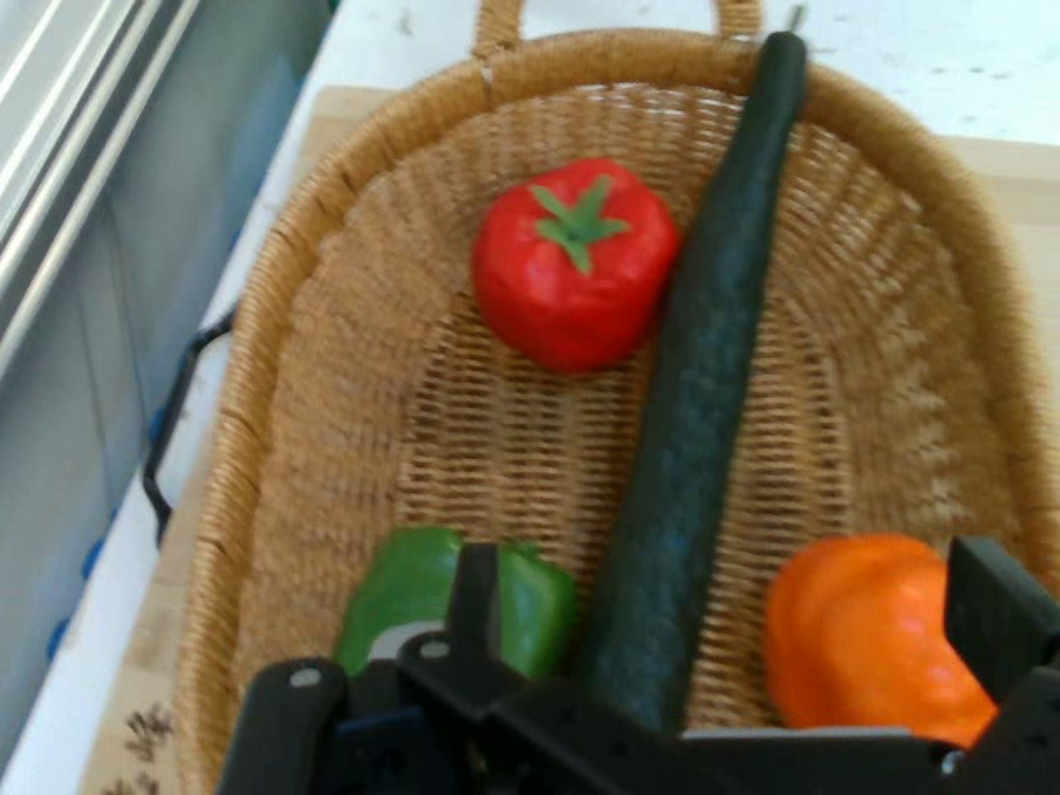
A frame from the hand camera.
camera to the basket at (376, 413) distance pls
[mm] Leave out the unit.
390

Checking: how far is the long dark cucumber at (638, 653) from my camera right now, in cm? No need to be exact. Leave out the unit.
31

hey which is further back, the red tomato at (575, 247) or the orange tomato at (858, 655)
red tomato

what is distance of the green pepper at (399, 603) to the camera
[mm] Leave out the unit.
299

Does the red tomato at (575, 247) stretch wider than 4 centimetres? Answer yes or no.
Yes

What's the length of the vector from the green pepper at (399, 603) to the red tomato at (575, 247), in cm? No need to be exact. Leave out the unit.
14

